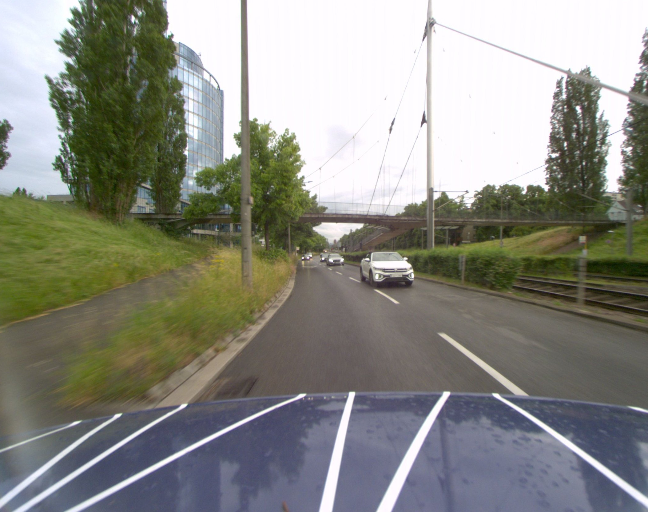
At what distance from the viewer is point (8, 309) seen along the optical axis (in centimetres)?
580

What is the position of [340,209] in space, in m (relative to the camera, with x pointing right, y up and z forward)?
(1.92, 4.92, 29.39)

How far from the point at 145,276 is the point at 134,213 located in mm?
19078

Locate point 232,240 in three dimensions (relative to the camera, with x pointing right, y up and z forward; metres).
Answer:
(-16.97, 3.05, 55.46)

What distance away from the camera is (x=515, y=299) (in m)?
9.37

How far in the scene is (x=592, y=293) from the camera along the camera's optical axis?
9.15 metres

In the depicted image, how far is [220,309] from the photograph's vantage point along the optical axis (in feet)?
20.2

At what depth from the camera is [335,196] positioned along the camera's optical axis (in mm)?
34962

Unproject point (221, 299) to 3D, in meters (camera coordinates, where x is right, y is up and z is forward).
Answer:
(-2.05, -0.90, 6.03)

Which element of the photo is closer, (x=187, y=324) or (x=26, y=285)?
(x=187, y=324)

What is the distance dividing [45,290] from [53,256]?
3013 mm

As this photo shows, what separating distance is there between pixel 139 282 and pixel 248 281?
5618 mm

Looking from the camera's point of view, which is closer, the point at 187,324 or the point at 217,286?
the point at 187,324

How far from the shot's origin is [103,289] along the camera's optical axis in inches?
342

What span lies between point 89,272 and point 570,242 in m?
55.7

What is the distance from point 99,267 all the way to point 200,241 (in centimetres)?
2211

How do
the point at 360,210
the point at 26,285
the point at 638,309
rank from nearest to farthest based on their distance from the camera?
the point at 26,285 → the point at 638,309 → the point at 360,210

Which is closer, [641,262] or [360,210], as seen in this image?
[641,262]

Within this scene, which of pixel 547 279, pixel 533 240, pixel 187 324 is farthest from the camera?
pixel 533 240

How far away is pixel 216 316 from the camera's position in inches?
207

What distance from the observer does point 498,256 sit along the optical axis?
31.7 feet

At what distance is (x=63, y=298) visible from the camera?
7.09m

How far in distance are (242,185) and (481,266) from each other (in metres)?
9.06
